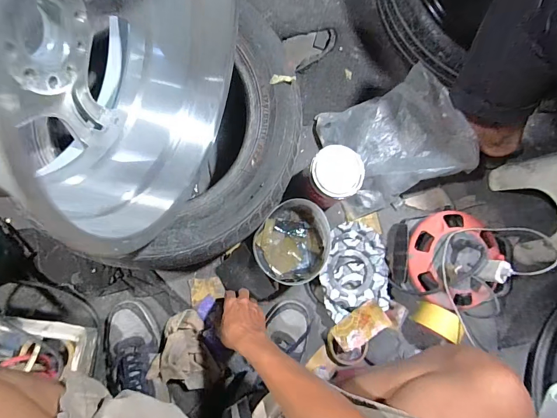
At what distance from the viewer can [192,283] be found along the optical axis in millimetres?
689

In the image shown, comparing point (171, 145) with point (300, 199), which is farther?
point (300, 199)

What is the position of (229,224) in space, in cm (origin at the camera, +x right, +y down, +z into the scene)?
(-8.3, 2.6, 56.0)

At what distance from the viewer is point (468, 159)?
69.8cm

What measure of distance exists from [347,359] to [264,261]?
10.51 inches

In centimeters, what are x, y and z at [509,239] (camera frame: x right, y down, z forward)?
(53.3, 7.1, 79.7)

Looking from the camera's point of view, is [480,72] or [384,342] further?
[384,342]

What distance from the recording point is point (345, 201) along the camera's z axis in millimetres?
759

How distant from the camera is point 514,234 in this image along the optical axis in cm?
78.4

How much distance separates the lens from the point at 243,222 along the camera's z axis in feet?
1.86

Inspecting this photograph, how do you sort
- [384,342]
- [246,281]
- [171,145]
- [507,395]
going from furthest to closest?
[384,342] → [246,281] → [171,145] → [507,395]

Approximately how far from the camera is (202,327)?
65.9cm

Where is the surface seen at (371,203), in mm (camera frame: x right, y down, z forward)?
(205, -12, 749)

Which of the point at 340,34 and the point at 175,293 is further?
the point at 340,34

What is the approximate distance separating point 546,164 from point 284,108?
547 millimetres

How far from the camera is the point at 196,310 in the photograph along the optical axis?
0.66 m

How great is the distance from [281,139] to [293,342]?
39.9 cm

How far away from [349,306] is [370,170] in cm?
29.3

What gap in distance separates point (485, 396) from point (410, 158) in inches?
18.15

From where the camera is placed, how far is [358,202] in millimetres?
754

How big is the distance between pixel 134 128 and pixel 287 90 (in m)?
0.28

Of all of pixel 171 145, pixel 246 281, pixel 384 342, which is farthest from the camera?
pixel 384 342

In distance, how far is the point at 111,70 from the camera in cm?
61.1
